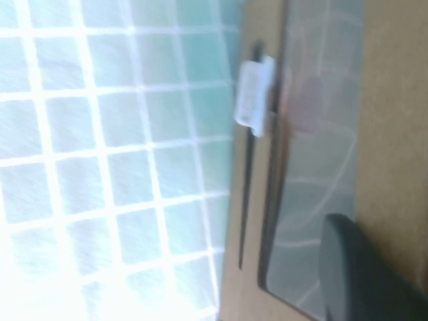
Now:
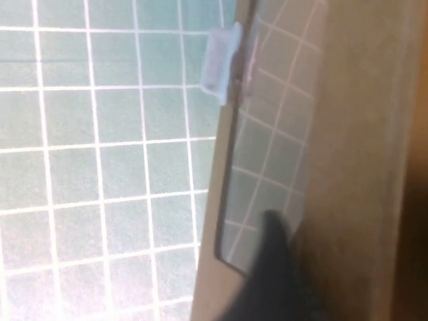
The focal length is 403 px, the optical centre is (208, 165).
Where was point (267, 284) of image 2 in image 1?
on the gripper
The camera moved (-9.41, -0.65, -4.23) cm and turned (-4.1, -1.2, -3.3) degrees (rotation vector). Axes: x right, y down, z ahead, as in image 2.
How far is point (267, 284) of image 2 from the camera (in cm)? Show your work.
In image 1: it moves with the camera, so can't triangulate
Depth by eye ≈ 7.6 cm
